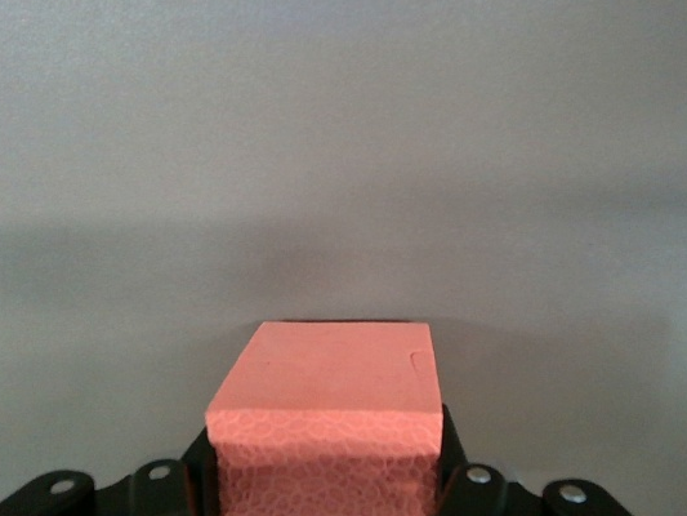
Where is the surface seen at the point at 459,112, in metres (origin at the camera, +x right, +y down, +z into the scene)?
(0.040, -0.050, 0.171)

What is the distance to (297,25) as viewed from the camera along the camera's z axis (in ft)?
0.536

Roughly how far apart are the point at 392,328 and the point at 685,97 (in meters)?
0.131

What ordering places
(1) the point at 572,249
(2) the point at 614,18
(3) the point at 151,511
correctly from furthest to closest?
(1) the point at 572,249, (2) the point at 614,18, (3) the point at 151,511

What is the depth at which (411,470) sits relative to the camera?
12.8 centimetres

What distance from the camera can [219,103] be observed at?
0.563ft

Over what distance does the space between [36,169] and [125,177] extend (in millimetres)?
31

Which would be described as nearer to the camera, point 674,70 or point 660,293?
point 674,70

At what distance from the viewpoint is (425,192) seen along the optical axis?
0.179 metres

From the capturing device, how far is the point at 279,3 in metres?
0.161

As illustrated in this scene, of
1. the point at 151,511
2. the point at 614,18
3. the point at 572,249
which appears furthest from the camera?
the point at 572,249

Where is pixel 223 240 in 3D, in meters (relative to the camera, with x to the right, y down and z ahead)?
(-0.044, -0.006, 0.185)

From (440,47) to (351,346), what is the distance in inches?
4.10

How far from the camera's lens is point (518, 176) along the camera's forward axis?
17.7cm

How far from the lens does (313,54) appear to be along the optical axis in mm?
166

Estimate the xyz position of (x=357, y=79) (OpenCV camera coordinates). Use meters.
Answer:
(0.005, -0.060, 0.168)

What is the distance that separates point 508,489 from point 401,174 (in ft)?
0.347

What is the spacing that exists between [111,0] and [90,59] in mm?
20

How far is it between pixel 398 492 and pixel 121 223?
0.132 metres

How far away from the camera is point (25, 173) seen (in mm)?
181

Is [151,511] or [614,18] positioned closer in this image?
[151,511]

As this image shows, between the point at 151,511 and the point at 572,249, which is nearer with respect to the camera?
the point at 151,511

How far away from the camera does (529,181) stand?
0.177 metres
